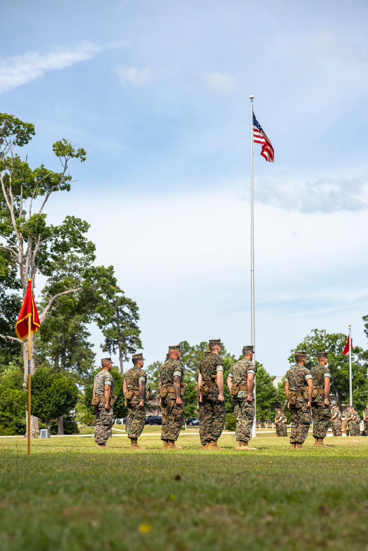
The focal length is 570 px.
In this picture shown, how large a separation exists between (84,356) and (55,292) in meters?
26.1

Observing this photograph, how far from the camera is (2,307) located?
4534 centimetres

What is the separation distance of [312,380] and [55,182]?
27.0 meters

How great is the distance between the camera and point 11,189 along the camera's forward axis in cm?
3741

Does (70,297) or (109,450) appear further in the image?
(70,297)

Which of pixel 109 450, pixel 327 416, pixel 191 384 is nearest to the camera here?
pixel 109 450

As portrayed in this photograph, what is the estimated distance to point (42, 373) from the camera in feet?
123

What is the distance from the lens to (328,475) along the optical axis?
7258 mm

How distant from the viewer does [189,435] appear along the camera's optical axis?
34094mm

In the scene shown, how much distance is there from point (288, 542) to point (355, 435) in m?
27.1

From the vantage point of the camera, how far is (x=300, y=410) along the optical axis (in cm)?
1434

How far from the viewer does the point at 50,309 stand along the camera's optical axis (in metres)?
41.2

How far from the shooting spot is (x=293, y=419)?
14273mm

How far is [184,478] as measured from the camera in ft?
21.7

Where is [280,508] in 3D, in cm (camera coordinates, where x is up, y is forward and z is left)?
(-192, 465, -79)

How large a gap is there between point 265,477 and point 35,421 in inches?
1267

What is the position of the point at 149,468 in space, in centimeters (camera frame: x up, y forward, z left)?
(-273, 802, 49)

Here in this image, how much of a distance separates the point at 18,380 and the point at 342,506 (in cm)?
4846

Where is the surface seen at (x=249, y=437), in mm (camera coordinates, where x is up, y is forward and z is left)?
(-3904, 13625, -1573)

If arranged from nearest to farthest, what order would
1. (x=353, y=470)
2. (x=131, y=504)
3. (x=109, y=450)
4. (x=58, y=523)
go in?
(x=58, y=523) → (x=131, y=504) → (x=353, y=470) → (x=109, y=450)

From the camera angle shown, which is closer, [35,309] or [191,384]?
[35,309]

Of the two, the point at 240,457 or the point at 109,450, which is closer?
the point at 240,457

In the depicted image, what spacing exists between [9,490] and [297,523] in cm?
289
